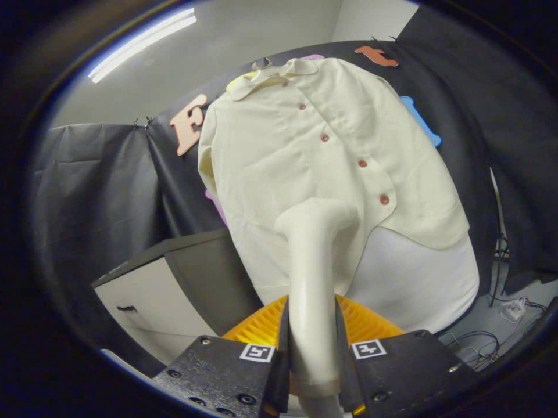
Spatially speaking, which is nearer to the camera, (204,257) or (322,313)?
(322,313)

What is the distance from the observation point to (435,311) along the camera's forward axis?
0.643 ft

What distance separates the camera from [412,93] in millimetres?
541

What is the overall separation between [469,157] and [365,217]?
2.385 ft

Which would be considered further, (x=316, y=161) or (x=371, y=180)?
(x=316, y=161)

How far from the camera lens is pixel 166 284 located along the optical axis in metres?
0.205

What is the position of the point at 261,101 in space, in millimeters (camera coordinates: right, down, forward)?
(-49, -268, 353)

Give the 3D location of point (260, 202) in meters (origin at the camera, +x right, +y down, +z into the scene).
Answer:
(-0.031, -0.012, 0.317)

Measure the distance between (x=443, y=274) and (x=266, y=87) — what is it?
0.554m

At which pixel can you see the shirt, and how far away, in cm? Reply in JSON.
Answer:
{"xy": [292, 157], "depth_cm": 31.5}

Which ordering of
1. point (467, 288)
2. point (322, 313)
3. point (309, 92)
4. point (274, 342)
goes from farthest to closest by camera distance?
point (309, 92) → point (467, 288) → point (322, 313) → point (274, 342)

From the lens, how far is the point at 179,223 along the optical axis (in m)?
0.774

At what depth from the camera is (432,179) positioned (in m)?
0.233

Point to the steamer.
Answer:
[312,261]

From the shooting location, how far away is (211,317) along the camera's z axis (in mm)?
201

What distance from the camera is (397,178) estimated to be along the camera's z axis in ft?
0.850

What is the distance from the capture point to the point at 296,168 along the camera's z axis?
310 mm

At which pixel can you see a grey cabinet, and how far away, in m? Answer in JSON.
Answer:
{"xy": [170, 284], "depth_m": 0.204}

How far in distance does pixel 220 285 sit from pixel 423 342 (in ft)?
0.867

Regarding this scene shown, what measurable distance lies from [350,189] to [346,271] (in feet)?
0.471
